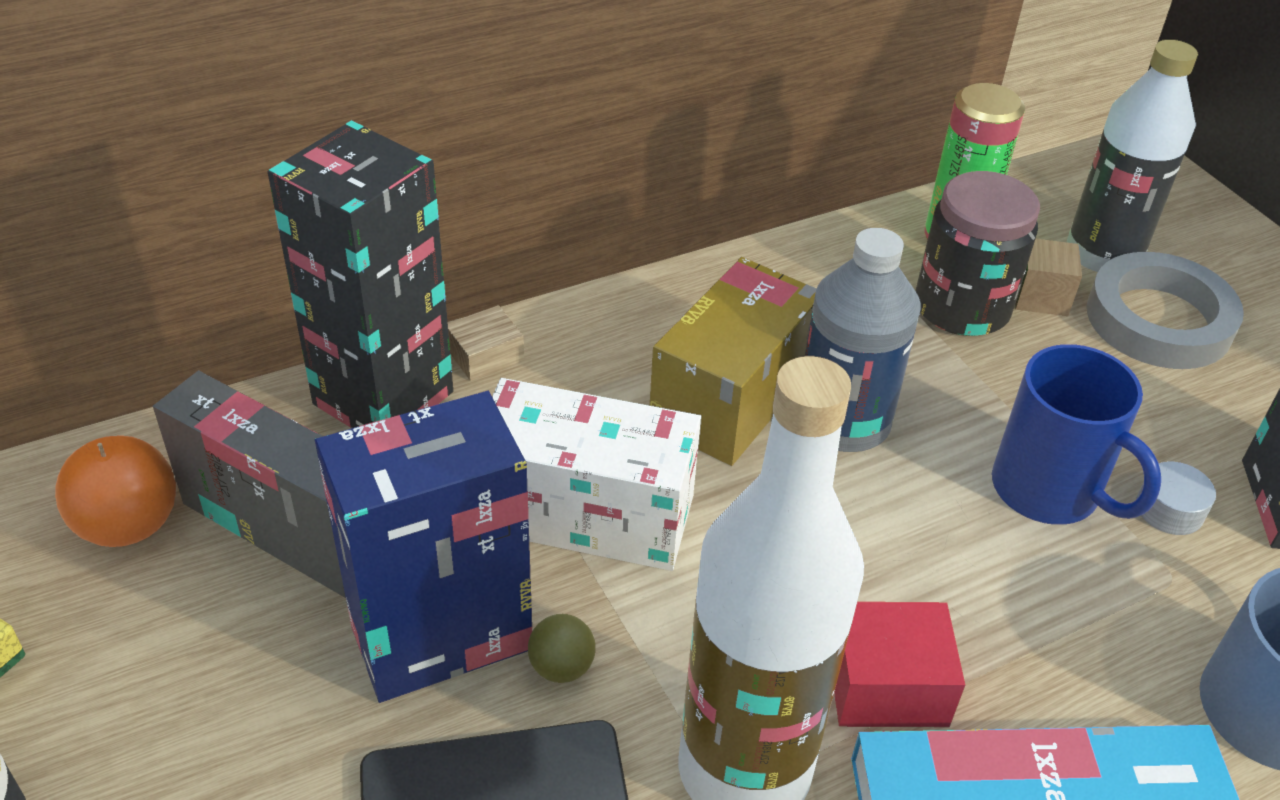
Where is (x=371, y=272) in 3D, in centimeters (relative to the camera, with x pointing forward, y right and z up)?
(81.1, -16.4, 7.8)

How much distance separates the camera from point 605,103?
120.4cm

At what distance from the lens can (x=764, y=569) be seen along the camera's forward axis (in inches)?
22.99

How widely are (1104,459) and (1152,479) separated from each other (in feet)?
0.108

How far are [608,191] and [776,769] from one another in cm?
71.8

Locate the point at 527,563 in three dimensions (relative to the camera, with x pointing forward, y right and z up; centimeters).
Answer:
(73.8, -6.3, -9.1)

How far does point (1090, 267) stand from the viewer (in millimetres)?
1080

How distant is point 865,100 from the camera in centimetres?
135.4

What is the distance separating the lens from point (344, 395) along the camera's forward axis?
901mm

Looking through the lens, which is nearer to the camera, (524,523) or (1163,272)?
(524,523)

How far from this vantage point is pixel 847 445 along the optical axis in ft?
3.018

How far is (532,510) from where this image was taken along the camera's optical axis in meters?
0.834

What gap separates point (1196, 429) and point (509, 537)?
20.88 inches

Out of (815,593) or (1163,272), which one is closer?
(815,593)

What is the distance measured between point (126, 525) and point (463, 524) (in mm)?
250

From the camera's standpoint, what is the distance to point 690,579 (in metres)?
0.841

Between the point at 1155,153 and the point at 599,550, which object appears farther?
the point at 1155,153
